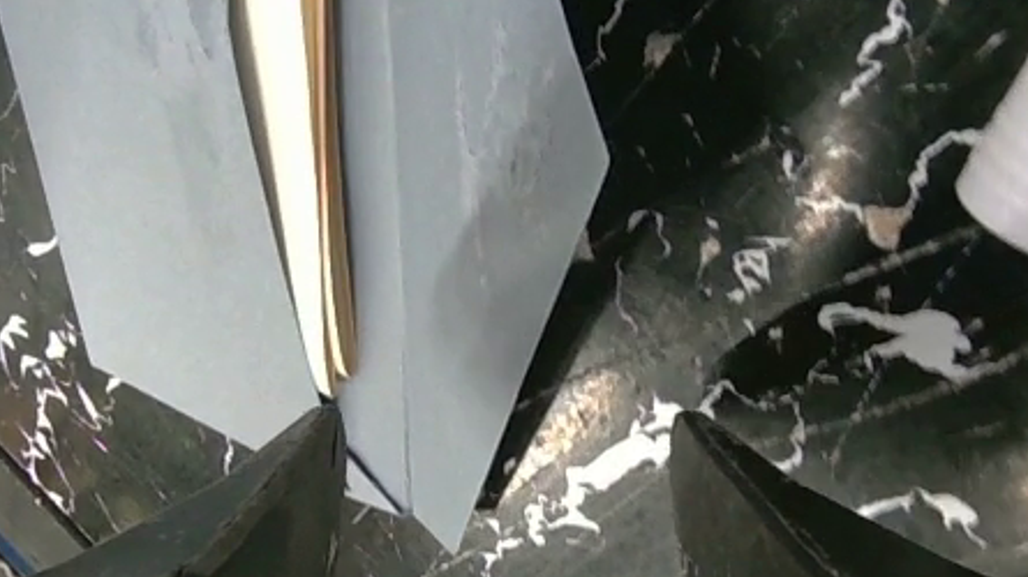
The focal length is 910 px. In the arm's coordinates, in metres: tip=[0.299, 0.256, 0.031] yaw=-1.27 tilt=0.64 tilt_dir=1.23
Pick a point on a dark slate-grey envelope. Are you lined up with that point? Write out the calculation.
Dark slate-grey envelope: pixel (440, 95)
Where the gripper would land if it went straight down: (568, 367)
Error right in the image ≈ -0.022 m
Error up in the image ≈ 0.049 m
Image right, in the arm's axes = (cos(yaw), sin(yaw)) = (cos(-1.27), sin(-1.27)) = (0.296, -0.955)
Image up, in the arm's axes = (-sin(yaw), cos(yaw)) = (0.955, 0.296)
Move = error right × image right + error up × image up = -0.022 × (0.296, -0.955) + 0.049 × (0.955, 0.296) = (0.040, 0.036) m
New position = tip + move = (0.299, 0.256) + (0.040, 0.036) = (0.339, 0.292) m
Distance to move = √(0.040² + 0.036²) = 0.054 m
Lined up (within 0.02 m)? 0.054 ≥ 0.02, so no
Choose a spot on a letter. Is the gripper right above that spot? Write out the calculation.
Letter: pixel (296, 49)
Where the gripper would land if it went straight down: (568, 367)
Error right in the image ≈ -0.054 m
Error up in the image ≈ 0.053 m
Image right, in the arm's axes = (cos(yaw), sin(yaw)) = (cos(-1.27), sin(-1.27)) = (0.296, -0.955)
Image up, in the arm's axes = (-sin(yaw), cos(yaw)) = (0.955, 0.296)
Move = error right × image right + error up × image up = -0.054 × (0.296, -0.955) + 0.053 × (0.955, 0.296) = (0.035, 0.067) m
New position = tip + move = (0.299, 0.256) + (0.035, 0.067) = (0.334, 0.323) m
Distance to move = √(0.035² + 0.067²) = 0.076 m
Lined up (within 0.02 m)? 0.076 ≥ 0.02, so no
